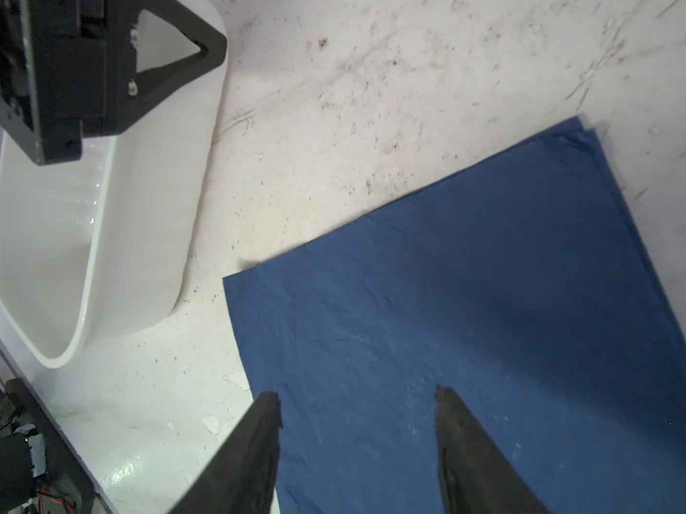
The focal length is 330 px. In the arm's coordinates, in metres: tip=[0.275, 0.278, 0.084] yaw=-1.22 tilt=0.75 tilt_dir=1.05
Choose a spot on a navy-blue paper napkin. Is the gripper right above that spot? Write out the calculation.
Navy-blue paper napkin: at (488, 288)
Spot straight below the gripper: (420, 347)
Error right in the picture ≈ 0.030 m
Error up in the picture ≈ 0.027 m
Picture right, in the arm's axes = (cos(yaw), sin(yaw)) = (cos(-1.22), sin(-1.22)) = (0.344, -0.939)
Picture up, in the arm's axes = (-sin(yaw), cos(yaw)) = (0.939, 0.344)
Move = error right × picture right + error up × picture up = 0.030 × (0.344, -0.939) + 0.027 × (0.939, 0.344) = (0.036, -0.019) m
Goal = tip + move = (0.275, 0.278) + (0.036, -0.019) = (0.311, 0.259) m
Distance to move = √(0.036² + (-0.019)²) = 0.041 m
Lined up (within 0.02 m)? 0.041 ≥ 0.02, so no
